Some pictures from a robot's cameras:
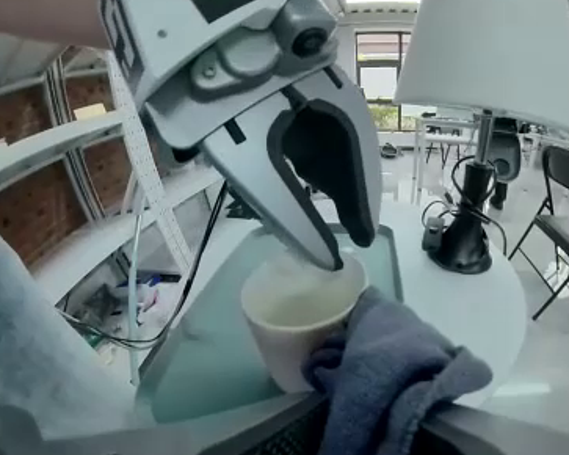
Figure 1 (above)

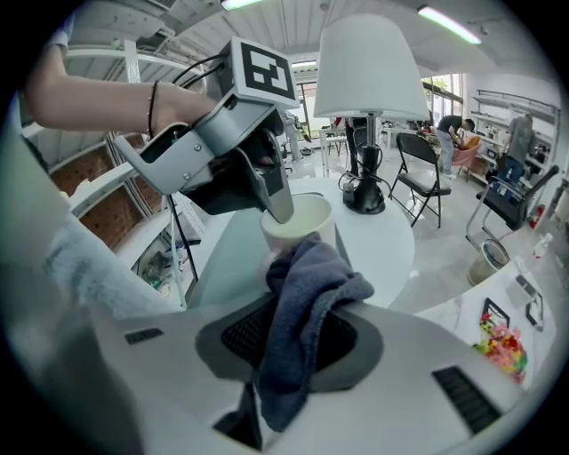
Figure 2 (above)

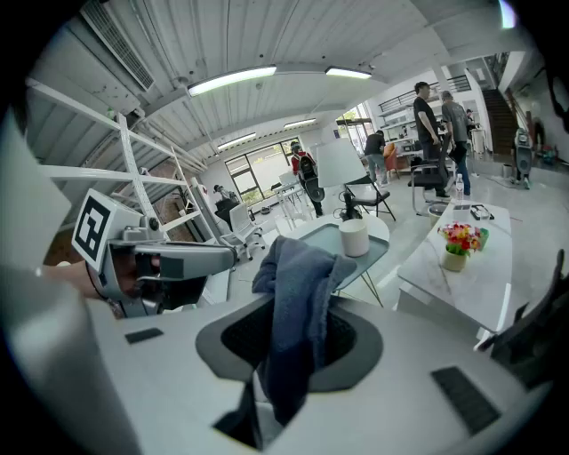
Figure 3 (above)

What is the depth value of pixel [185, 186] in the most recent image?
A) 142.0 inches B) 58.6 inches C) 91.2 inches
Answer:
B
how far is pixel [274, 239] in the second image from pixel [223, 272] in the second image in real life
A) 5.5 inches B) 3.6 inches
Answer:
A
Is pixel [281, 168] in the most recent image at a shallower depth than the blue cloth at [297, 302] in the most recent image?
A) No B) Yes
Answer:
A
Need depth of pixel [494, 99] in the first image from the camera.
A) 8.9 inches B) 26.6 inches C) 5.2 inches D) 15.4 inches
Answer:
C
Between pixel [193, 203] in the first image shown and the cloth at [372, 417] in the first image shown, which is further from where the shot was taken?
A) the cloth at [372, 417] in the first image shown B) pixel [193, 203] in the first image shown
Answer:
B
